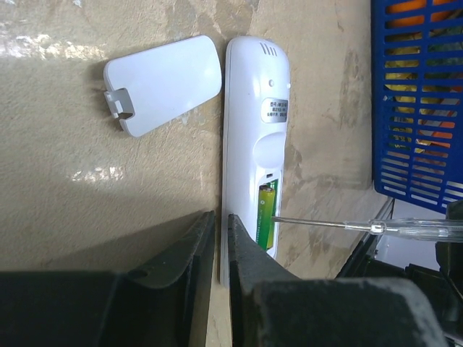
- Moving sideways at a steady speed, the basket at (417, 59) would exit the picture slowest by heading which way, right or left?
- left
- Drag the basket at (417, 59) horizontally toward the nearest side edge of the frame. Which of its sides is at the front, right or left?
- right
